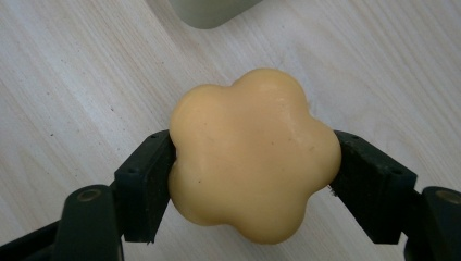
width of the yellow flower-shaped soap @ (258, 151) in scene (cm) = 6
